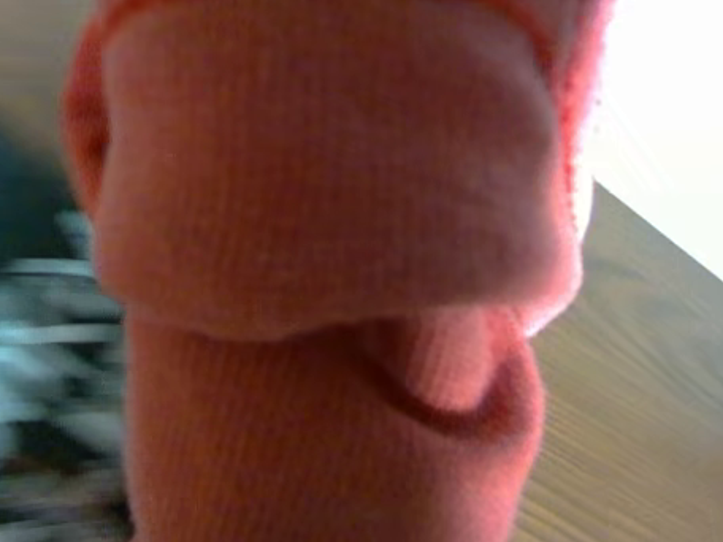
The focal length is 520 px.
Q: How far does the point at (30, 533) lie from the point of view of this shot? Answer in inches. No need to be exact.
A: I'd estimate 7 inches.
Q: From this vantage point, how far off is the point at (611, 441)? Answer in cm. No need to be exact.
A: Estimated at 44 centimeters.
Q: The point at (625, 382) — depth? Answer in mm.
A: Roughly 469 millimeters from the viewpoint.
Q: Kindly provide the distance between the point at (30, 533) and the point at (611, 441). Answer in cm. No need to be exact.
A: Roughly 42 centimeters in a straight line.
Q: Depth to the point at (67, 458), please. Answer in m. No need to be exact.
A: The point at (67, 458) sits about 0.18 meters away.
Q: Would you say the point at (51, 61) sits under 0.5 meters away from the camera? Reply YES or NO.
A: YES.
